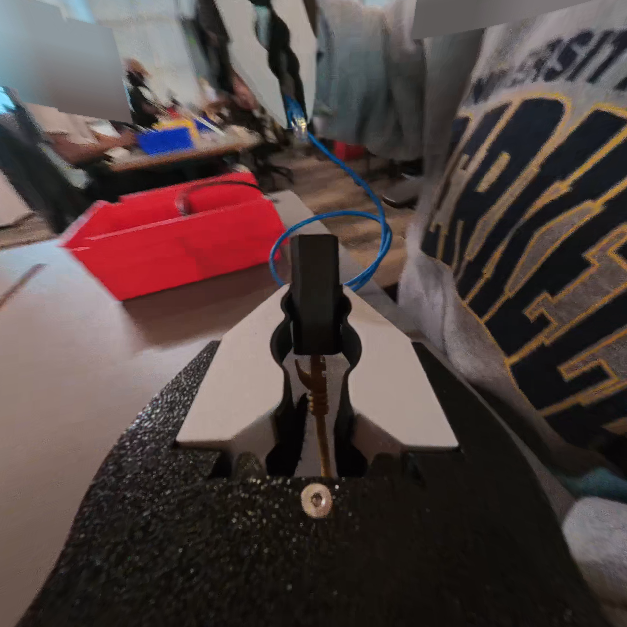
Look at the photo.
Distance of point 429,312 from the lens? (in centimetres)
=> 28.4 cm
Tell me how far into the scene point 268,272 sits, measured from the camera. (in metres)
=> 0.436 m
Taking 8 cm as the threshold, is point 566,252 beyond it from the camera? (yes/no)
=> Yes
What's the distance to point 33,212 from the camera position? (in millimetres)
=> 3546 mm
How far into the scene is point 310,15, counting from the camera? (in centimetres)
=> 21.4 cm
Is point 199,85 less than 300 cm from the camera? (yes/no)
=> No
